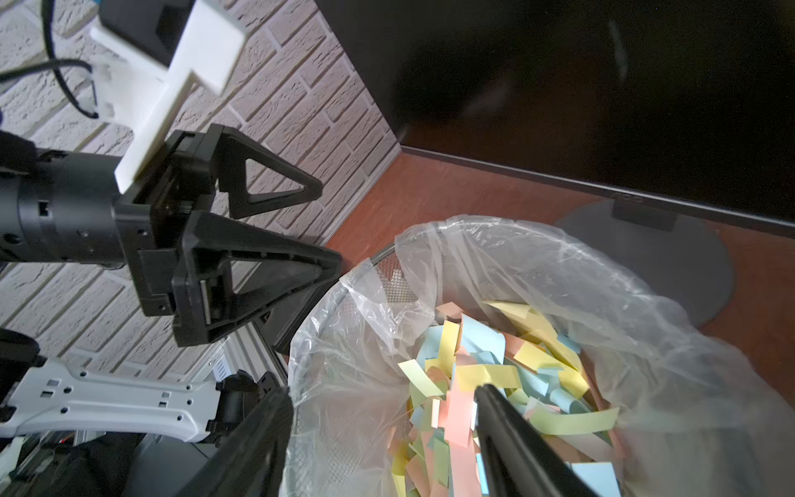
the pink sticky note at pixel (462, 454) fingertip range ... 16.0 centimeters.
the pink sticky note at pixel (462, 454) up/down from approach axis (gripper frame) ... Down 13.7 centimeters.
